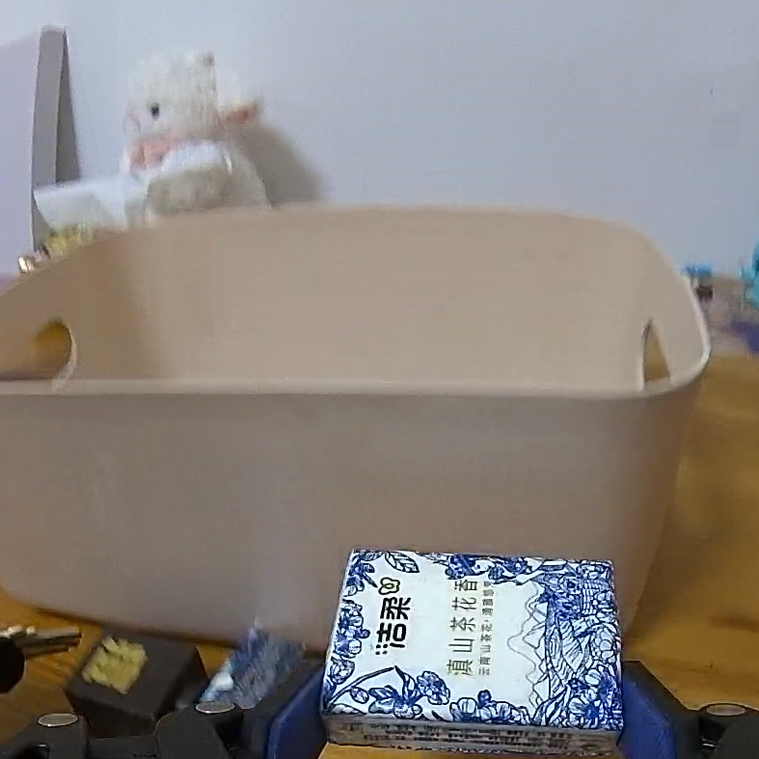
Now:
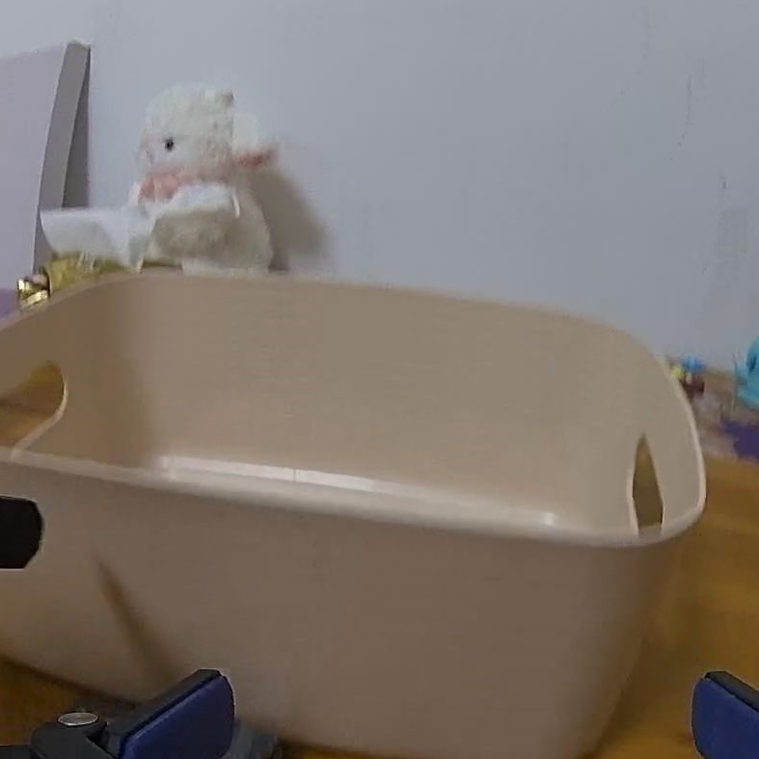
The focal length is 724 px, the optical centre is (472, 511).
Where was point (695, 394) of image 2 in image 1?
[704, 298]
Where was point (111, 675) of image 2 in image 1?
[135, 603]
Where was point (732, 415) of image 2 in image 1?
[743, 316]
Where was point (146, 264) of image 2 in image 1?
[143, 227]
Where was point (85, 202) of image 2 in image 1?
[77, 175]
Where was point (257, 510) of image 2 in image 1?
[259, 398]
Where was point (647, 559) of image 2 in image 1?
[655, 413]
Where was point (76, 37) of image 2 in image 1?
[50, 23]
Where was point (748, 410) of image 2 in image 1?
[758, 310]
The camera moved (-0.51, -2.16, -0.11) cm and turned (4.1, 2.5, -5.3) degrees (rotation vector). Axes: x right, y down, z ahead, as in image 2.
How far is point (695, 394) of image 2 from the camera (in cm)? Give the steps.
Match in image 1: (704, 298)
Lens distortion: too large to triangulate
Depth by eye ≈ 59.8 cm
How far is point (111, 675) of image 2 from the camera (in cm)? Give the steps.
Match in image 1: (135, 603)
Lens distortion: too large to triangulate
Depth by eye ≈ 23.7 cm
